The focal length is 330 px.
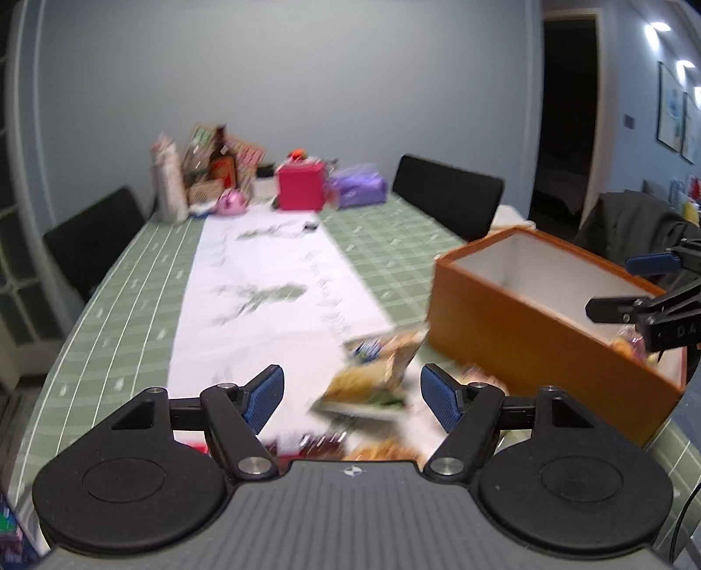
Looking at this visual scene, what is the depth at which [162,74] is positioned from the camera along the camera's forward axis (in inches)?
29.48

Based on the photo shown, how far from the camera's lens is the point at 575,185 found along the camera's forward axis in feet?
6.777

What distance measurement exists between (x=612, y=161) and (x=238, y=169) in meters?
2.380

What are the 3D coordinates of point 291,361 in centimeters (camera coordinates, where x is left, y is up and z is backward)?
(7.2, -7.9, -37.5)

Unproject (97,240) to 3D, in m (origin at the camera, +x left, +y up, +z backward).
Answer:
(0.641, 0.134, -0.631)

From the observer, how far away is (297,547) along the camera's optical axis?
40 millimetres

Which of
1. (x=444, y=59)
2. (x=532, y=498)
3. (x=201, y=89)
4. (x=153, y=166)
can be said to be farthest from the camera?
(x=444, y=59)

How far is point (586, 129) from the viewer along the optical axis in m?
1.686

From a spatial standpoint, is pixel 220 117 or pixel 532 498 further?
pixel 220 117

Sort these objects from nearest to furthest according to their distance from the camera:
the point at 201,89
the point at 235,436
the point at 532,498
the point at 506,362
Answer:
the point at 532,498, the point at 235,436, the point at 506,362, the point at 201,89

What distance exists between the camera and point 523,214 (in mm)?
1490

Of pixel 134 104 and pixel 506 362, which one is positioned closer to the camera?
pixel 506 362

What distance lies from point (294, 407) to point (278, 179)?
65.5cm

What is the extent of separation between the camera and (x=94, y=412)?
0.277 meters

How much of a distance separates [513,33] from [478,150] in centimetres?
63.3

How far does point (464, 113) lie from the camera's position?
3.730 ft

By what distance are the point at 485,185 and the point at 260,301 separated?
620 millimetres

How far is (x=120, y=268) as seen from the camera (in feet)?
1.937

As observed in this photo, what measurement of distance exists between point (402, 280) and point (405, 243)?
157 mm

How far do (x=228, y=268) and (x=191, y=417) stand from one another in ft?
1.725

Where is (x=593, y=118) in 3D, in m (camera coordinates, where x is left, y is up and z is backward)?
(-1.748, 1.269, -1.626)

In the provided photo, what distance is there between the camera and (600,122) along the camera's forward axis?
157.0 cm

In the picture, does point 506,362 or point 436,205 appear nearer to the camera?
point 506,362
